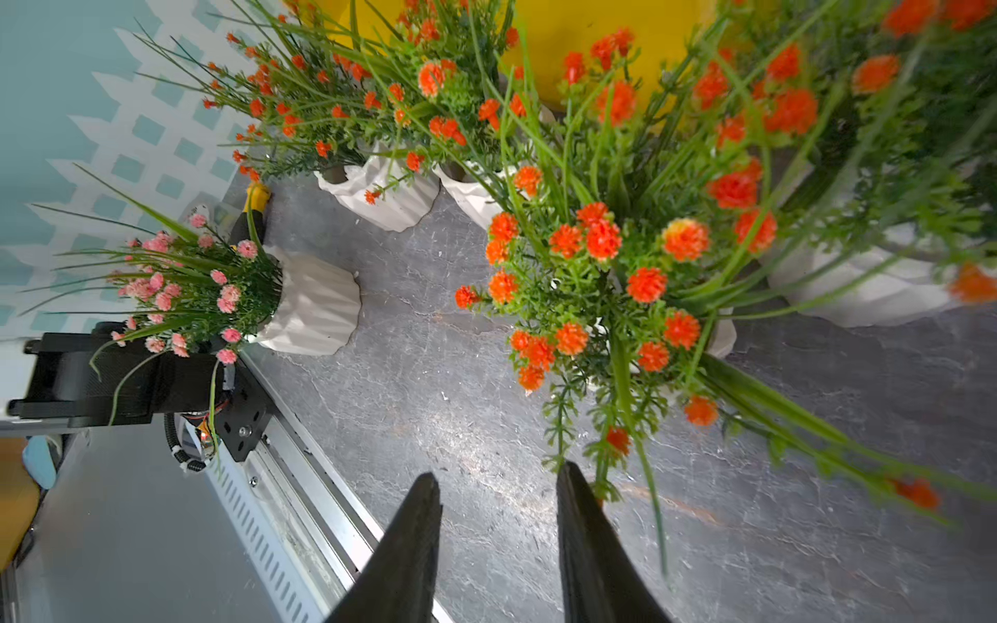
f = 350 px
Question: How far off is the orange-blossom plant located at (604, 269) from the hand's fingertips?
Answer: 6.8 centimetres

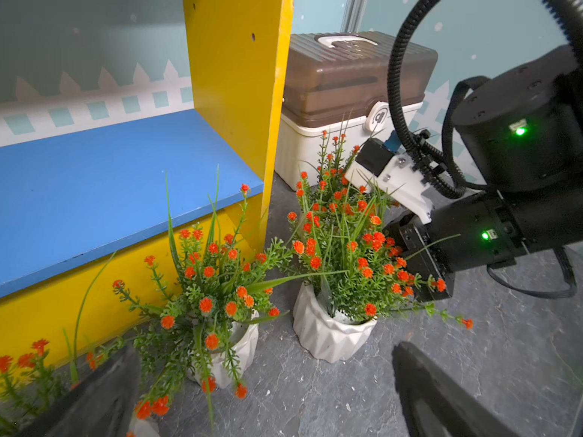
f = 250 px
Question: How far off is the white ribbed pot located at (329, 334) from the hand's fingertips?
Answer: 20.1 centimetres

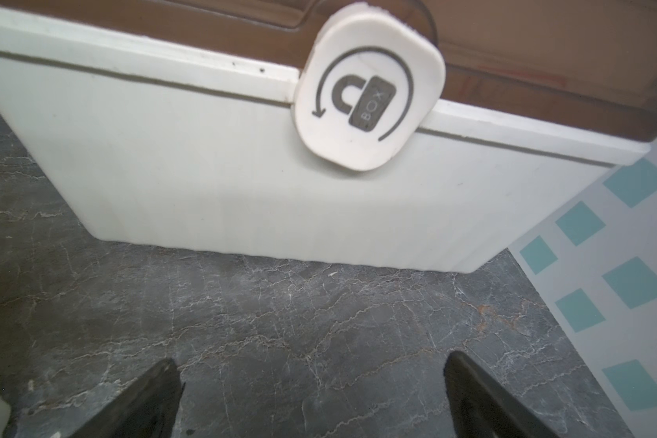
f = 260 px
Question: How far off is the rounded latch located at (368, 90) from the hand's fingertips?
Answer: 10.4 centimetres

